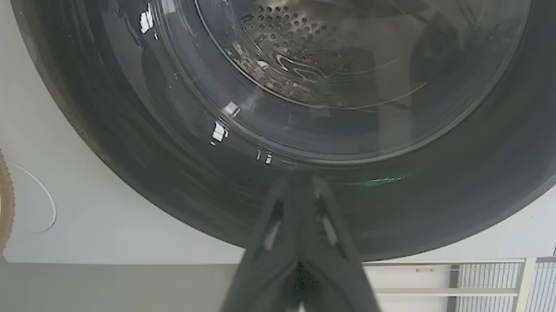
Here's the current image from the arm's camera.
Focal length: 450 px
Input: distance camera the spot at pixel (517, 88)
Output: 12.7 inches
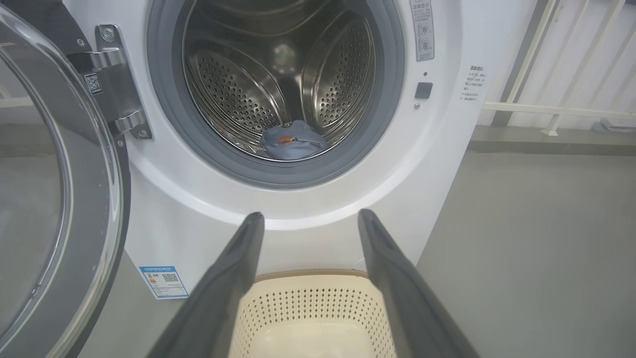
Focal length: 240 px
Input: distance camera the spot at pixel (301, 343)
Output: 17.9 inches
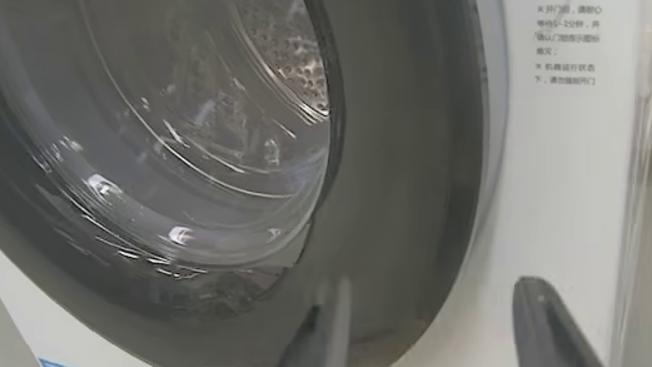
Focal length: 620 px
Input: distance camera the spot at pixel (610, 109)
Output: 10.4 inches
